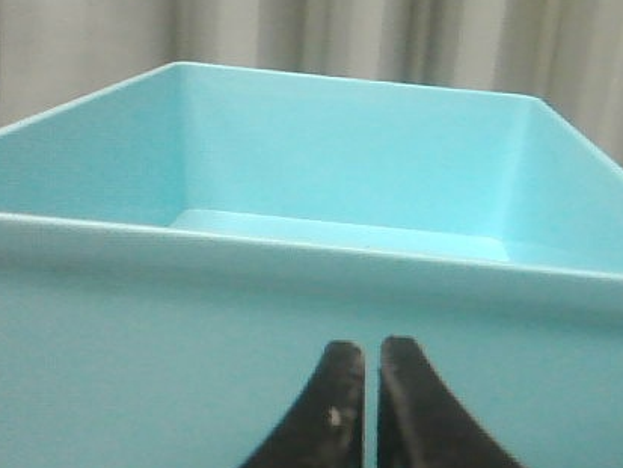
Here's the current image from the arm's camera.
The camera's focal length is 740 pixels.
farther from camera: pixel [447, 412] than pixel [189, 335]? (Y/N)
N.
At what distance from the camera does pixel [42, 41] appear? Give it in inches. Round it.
Around 26 in.
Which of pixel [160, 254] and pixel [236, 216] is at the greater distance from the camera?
Pixel [236, 216].
